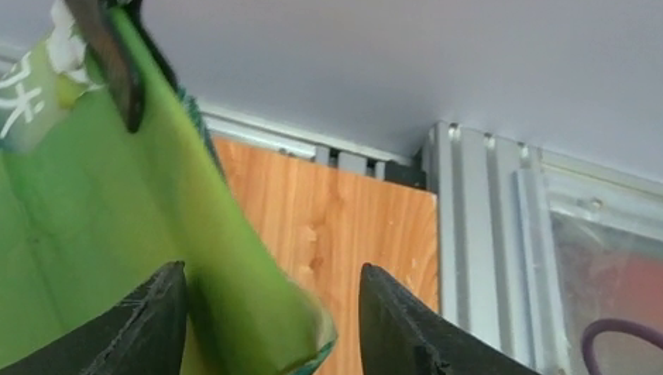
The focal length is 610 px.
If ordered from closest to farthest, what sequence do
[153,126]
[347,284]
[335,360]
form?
[153,126] → [335,360] → [347,284]

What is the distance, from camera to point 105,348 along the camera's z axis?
0.09 metres

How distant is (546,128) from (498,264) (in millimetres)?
126

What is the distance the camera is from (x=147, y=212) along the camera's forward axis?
0.16 meters

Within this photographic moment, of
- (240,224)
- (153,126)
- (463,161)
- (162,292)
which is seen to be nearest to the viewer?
(162,292)

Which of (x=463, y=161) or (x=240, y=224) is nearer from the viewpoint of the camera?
(x=240, y=224)

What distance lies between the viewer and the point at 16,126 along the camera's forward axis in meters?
0.21

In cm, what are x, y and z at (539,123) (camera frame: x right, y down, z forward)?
(16.0, -4.9, 49.0)

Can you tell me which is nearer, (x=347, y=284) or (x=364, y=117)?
(x=347, y=284)

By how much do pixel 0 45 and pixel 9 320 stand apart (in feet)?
1.15

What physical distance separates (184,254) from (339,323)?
0.23m

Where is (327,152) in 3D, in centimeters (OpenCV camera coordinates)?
(-0.4, -2.6, 46.7)

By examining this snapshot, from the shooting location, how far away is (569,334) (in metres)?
0.42

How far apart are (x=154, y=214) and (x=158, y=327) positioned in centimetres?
6.0

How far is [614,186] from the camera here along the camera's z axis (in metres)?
0.52

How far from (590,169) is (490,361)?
46.9 cm

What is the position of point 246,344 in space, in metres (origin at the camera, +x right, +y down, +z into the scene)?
(-0.018, 0.034, 0.129)

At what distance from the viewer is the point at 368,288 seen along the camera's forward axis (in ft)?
0.43

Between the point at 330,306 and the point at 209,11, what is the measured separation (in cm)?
21.5

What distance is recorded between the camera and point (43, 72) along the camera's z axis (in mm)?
213

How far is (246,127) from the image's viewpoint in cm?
47.9

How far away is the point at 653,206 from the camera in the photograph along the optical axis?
52.1cm
